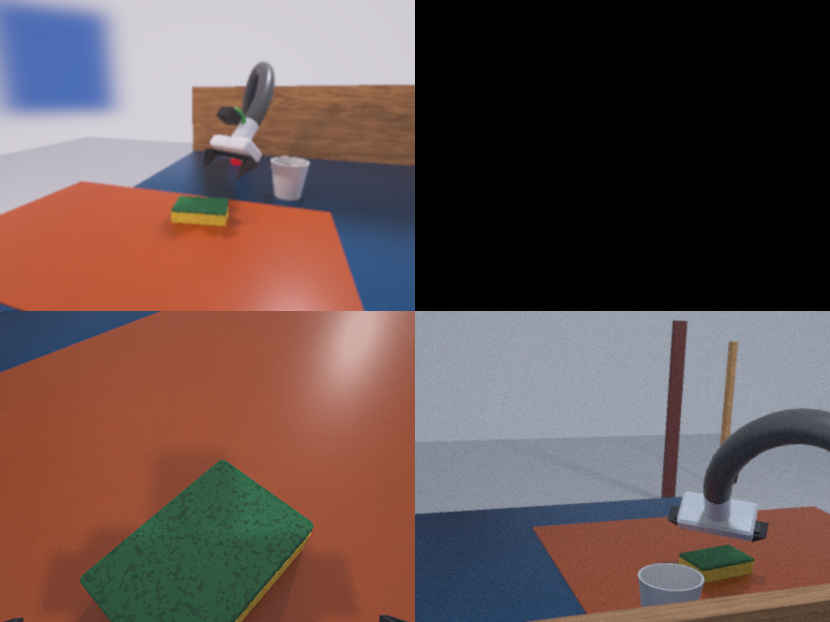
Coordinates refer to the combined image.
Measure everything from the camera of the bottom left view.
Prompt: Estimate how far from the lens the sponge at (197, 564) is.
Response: It's 6.6 in away.

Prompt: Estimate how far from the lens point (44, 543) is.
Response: It's 8.3 in away.

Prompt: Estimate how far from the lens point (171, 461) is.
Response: It's 9.8 in away.

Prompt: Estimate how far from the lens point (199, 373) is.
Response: It's 12.4 in away.

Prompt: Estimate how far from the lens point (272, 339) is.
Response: It's 13.7 in away.

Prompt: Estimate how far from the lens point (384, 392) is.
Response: It's 11.4 in away.

